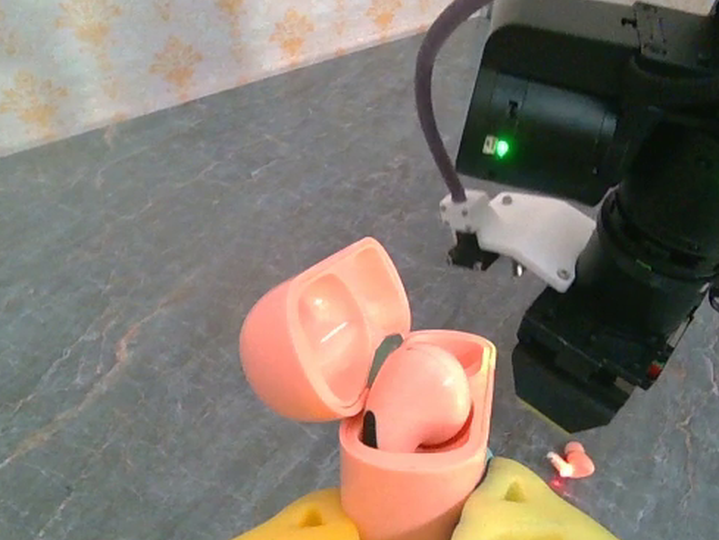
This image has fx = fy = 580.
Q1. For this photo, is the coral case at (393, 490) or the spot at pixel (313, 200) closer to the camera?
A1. the coral case at (393, 490)

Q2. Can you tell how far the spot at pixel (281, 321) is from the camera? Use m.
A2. ~0.080 m

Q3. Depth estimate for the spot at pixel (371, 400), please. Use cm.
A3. ~8.5 cm

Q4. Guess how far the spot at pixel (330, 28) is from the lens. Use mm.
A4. ~724 mm

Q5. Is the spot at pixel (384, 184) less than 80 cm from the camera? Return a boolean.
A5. true

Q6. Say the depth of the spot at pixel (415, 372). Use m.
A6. ~0.083 m

